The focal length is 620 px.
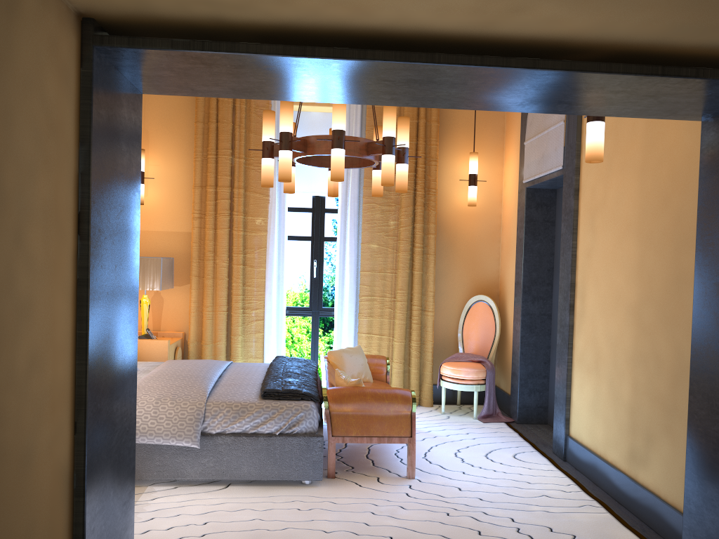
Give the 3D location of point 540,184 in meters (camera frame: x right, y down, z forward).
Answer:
(1.56, -0.85, 5.37)

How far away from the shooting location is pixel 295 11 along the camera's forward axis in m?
1.92

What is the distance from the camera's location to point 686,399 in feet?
10.5

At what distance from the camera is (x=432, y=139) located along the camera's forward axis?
20.3 feet

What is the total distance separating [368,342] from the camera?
6263mm

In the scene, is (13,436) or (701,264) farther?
(701,264)

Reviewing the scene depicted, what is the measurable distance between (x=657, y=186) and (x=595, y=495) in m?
1.96

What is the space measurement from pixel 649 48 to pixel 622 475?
2649 millimetres

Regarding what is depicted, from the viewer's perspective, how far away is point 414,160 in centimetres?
616

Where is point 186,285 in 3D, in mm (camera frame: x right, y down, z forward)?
(-1738, 27, 6251)

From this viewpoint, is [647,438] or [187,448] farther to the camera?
[187,448]

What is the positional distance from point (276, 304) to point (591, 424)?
3.21 m

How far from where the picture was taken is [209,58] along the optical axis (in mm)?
2113

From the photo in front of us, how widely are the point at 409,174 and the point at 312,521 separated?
12.2 ft

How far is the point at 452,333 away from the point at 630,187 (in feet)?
9.64

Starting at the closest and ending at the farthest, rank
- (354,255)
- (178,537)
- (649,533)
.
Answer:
(178,537) → (649,533) → (354,255)

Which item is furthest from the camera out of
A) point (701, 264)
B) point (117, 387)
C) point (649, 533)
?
point (649, 533)

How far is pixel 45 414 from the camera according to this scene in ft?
6.02

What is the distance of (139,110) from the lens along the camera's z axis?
256cm

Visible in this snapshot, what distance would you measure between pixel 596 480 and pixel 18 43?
13.2 feet

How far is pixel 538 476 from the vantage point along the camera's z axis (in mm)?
4247

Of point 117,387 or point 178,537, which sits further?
point 178,537

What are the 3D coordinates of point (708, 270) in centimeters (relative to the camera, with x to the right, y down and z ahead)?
(151, -5, 270)
